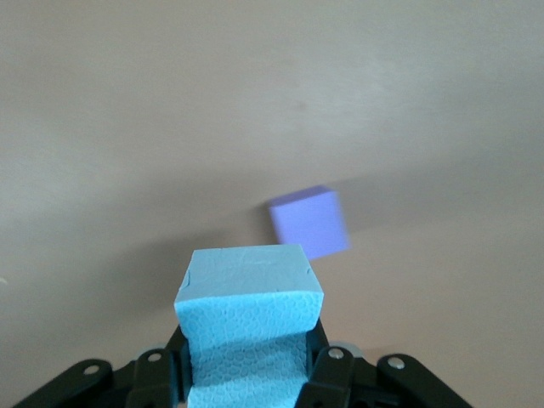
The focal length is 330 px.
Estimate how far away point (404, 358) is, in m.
0.108
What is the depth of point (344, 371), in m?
0.105
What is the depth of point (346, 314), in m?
0.397
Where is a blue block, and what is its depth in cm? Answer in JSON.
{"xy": [248, 319], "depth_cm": 12.9}
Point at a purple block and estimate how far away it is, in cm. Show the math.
Pixel: (310, 223)
Edges: (275, 234), (342, 215)
Size in the image = sqrt((342 - 275)**2 + (234 - 215)**2) = 70 px
Actual size ~ 6.7 cm
Distance = focal length * actual size / size in the image = 330 * 6.7 / 70 = 31.6 cm
